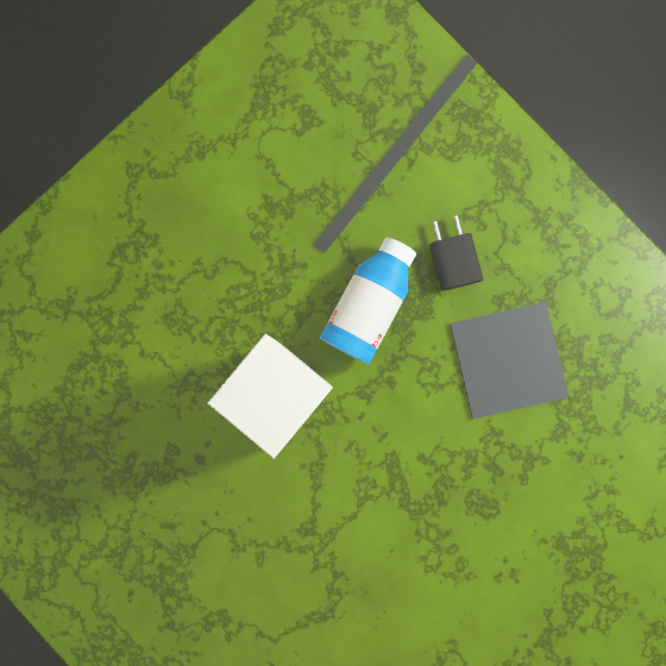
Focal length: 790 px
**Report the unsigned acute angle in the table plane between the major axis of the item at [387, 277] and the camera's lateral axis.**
62 deg

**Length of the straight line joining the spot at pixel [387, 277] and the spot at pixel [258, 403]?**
0.174 m

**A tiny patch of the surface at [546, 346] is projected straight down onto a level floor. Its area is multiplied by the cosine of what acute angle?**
0 deg

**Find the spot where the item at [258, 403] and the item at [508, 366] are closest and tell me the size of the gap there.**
0.113 m

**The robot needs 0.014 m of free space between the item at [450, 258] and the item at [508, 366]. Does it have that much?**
yes

